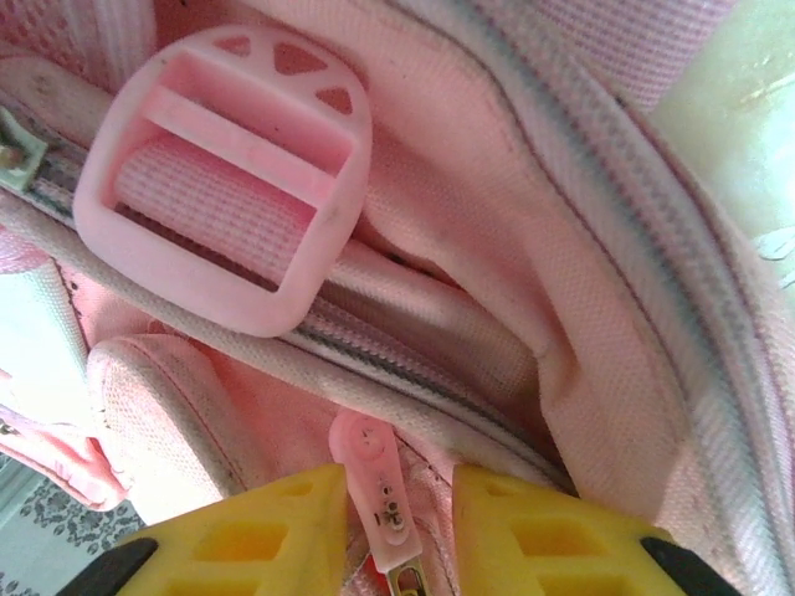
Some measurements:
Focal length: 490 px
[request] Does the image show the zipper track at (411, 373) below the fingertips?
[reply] No
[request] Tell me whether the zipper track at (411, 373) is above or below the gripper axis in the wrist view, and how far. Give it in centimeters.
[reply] Up by 2.6 cm
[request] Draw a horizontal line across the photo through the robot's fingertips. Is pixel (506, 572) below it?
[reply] Yes
